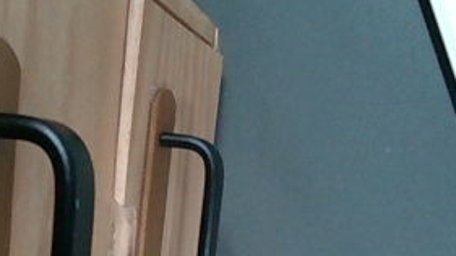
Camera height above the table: 424 mm
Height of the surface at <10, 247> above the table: 261 mm
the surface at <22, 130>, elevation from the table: 277 mm
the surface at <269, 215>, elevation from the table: 0 mm
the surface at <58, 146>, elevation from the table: 276 mm
